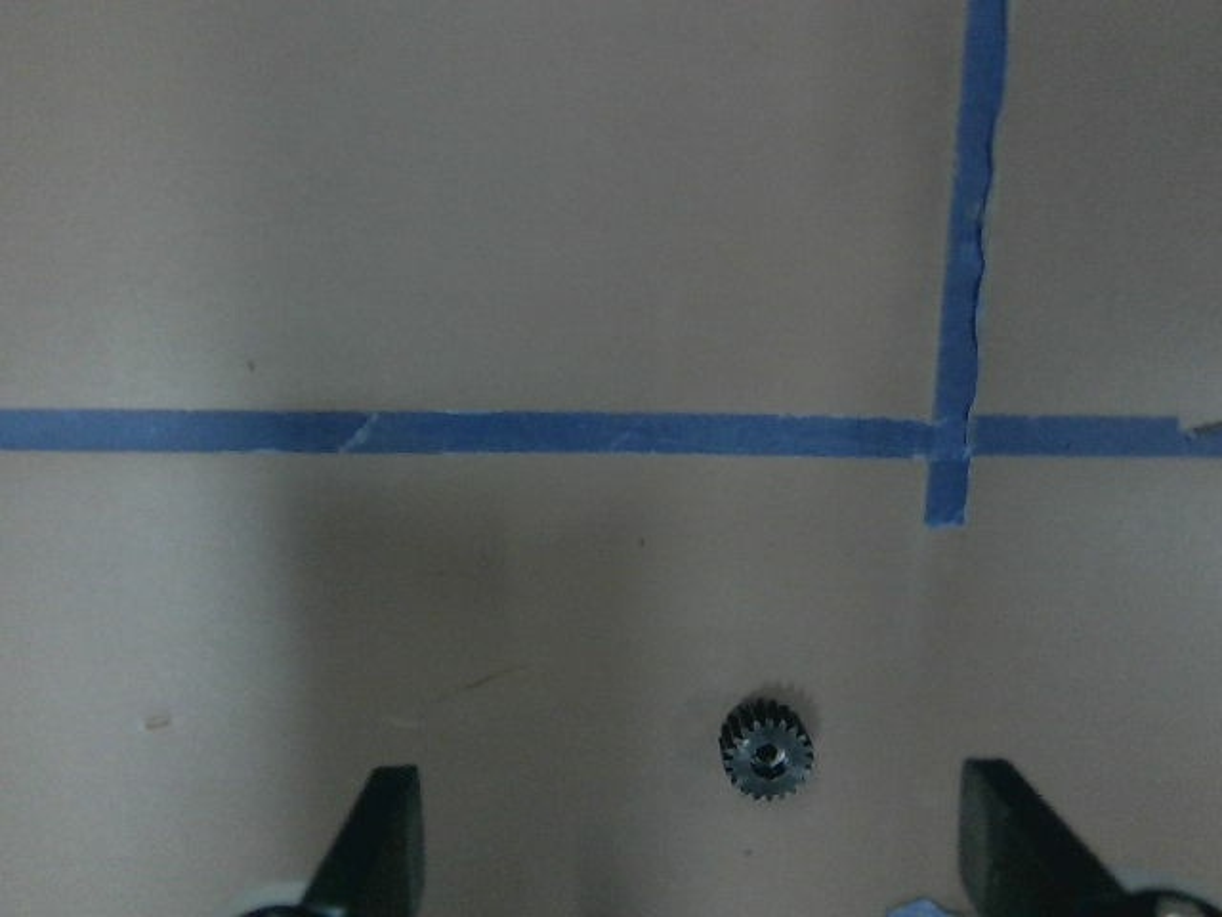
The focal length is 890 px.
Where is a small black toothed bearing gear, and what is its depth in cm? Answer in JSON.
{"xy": [766, 744], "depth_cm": 21.5}
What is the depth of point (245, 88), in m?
0.194
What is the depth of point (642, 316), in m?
0.204
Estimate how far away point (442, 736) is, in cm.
22.1
